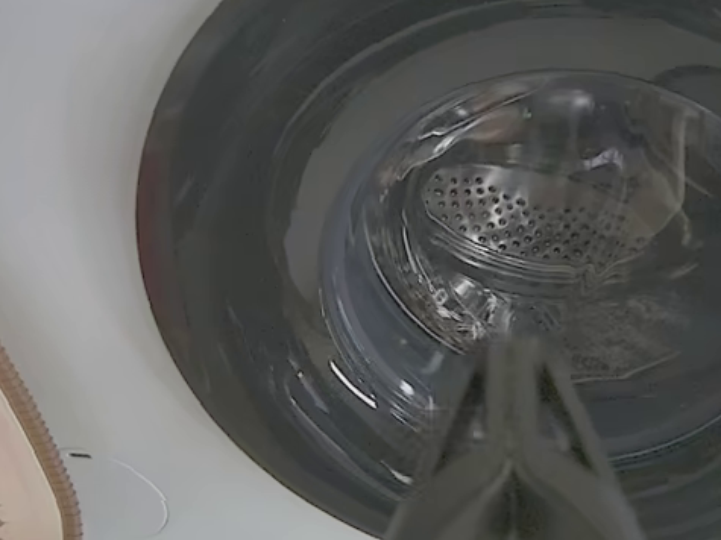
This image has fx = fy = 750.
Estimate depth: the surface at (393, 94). 38.3 centimeters.
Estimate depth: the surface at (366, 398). 51.3 centimeters.
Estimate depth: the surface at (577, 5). 31.9 centimeters.
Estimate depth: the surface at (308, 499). 55.4 centimeters.
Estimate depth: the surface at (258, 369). 49.6 centimeters.
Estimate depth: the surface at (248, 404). 51.0 centimeters.
